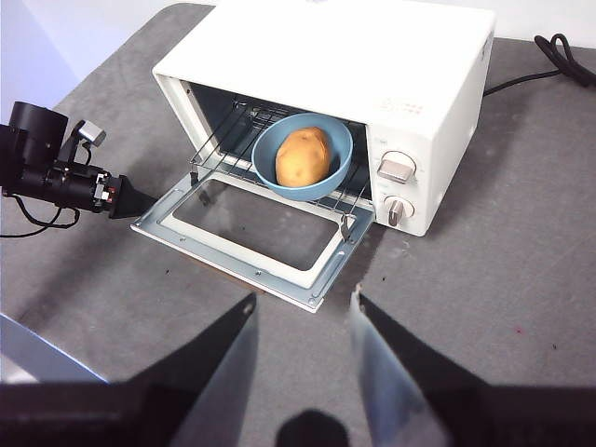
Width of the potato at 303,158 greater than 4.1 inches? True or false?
false

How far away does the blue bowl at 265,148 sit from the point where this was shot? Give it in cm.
~51.4 centimeters

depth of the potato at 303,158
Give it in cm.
~47.9 centimeters

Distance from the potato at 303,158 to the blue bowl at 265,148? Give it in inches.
~2.4 inches

